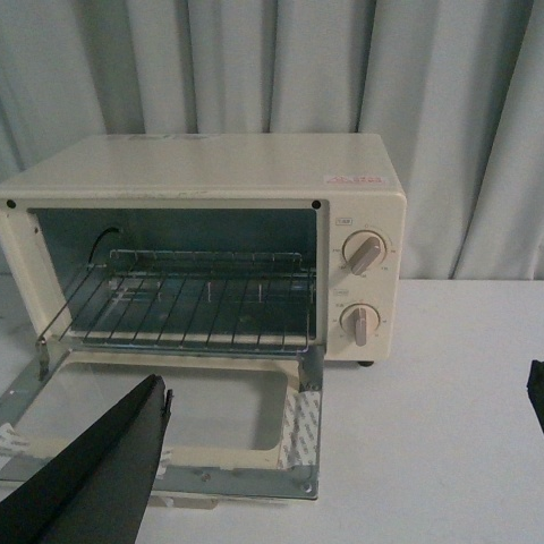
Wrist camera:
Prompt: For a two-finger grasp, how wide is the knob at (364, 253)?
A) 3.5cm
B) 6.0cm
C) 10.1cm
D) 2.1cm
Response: A

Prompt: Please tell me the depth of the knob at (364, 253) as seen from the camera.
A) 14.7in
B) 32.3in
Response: A

